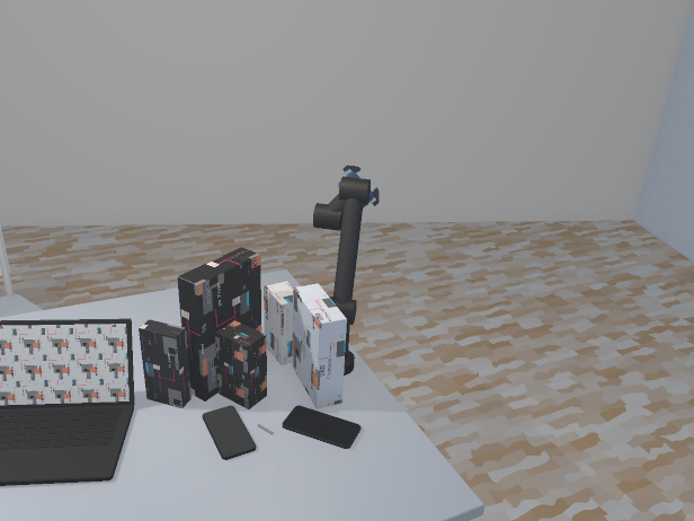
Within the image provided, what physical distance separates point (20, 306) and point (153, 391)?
1.56m

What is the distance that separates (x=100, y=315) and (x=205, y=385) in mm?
490

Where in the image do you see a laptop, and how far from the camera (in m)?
[46, 404], 1.298 m

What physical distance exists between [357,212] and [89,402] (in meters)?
0.71

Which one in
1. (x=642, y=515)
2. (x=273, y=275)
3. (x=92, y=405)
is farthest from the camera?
(x=642, y=515)

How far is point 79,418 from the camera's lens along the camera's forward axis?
127.2cm

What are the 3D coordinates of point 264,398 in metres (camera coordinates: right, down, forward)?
(-0.186, 0.309, 1.378)

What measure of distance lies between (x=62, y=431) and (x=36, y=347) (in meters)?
0.18

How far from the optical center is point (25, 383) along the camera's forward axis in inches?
50.65

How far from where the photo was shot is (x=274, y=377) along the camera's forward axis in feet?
4.76

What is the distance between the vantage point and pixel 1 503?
3.568ft

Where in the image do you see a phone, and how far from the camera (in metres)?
(229, 432), 1.263 metres

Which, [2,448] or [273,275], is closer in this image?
[2,448]

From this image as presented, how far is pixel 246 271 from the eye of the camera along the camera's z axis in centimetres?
134.6

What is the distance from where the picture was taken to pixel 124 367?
1305 millimetres

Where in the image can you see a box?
(166, 363)

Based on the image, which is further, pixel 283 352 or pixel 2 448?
pixel 283 352

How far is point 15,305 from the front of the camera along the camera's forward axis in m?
2.59

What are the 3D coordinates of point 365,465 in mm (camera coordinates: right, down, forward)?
(36, 403, 1210)

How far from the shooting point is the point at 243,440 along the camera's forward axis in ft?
4.08
